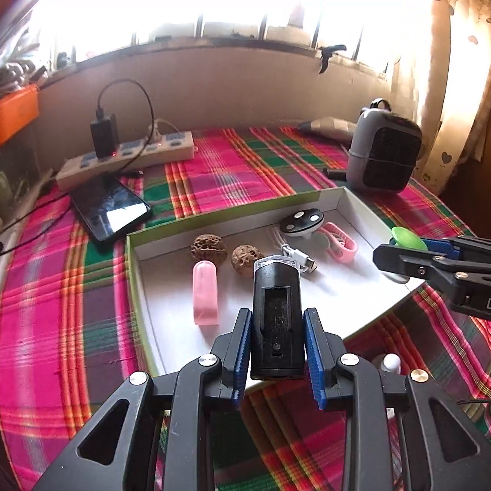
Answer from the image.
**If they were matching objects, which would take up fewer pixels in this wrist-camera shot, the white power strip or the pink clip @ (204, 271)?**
The white power strip

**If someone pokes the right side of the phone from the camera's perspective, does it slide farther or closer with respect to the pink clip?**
Farther

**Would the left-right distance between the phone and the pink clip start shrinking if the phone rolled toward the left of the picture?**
No

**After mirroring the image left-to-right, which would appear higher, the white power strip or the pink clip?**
The white power strip

